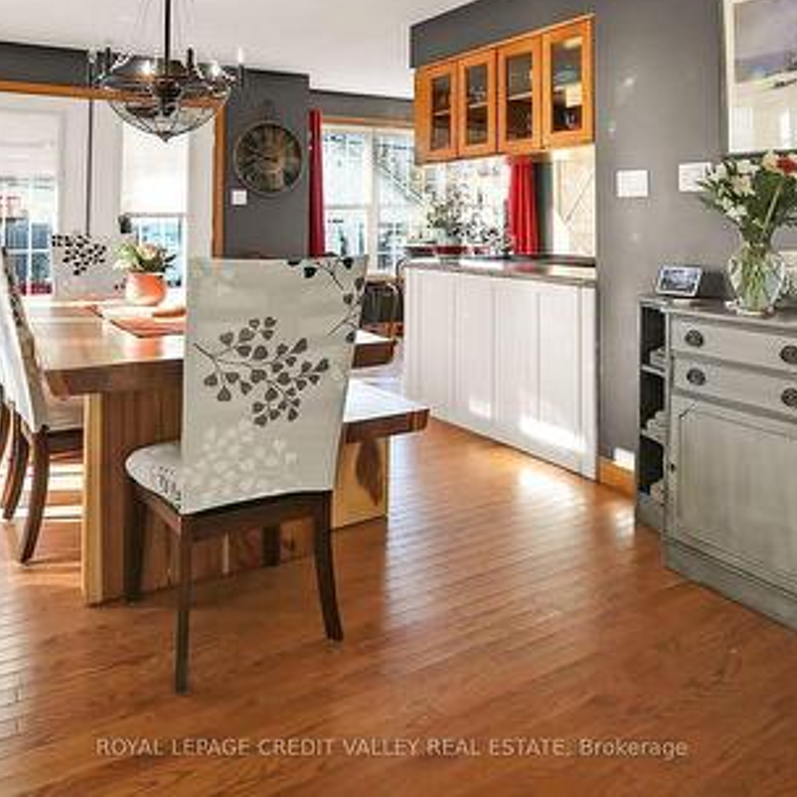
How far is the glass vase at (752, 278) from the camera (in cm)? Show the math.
Opposite edges: (756, 246), (756, 314)
Real size ~ 21.4 cm
Apparent size = 314 - 246 = 68 px
Focal length ~ 800 px
Distance = focal length * real size / apparent size = 800 * 21.4 / 68 = 251.8 cm
